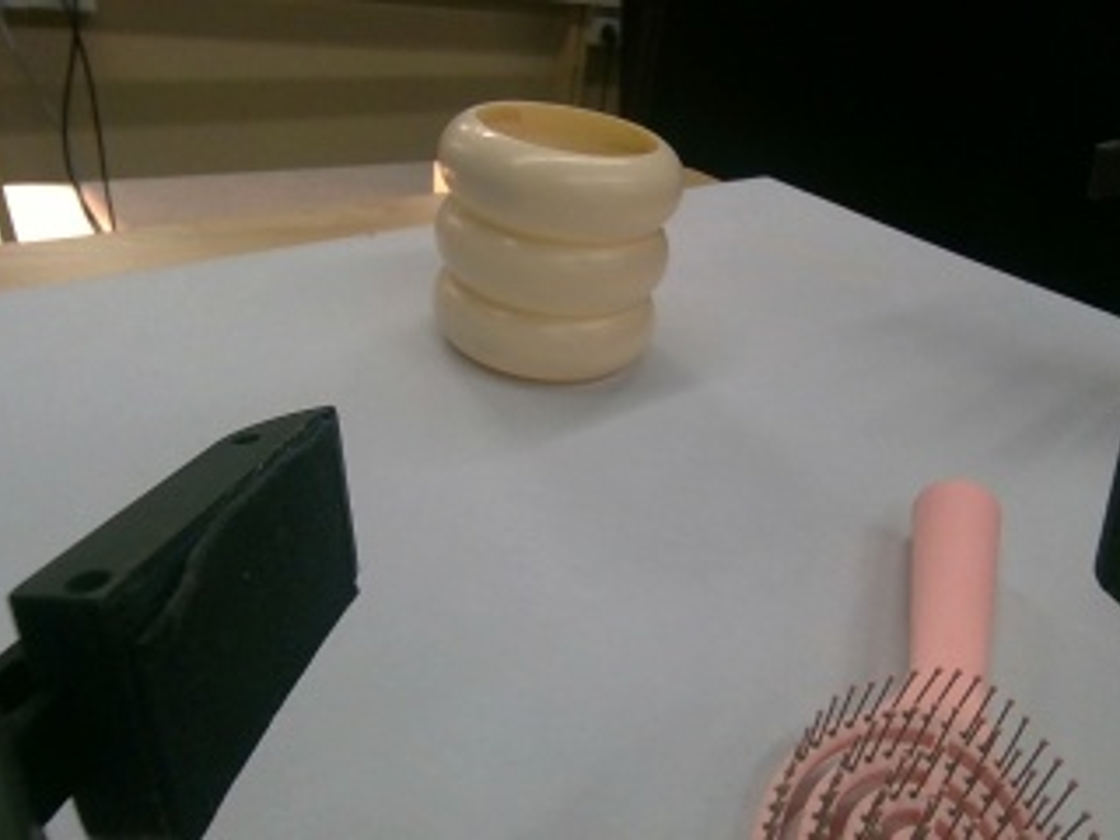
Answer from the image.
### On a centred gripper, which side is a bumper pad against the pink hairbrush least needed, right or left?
Left.

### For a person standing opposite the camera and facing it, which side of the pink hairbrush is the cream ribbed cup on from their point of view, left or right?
Right.

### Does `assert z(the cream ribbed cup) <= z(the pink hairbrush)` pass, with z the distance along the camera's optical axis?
No.

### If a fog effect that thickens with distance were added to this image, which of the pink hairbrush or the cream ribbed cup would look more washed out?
The cream ribbed cup.

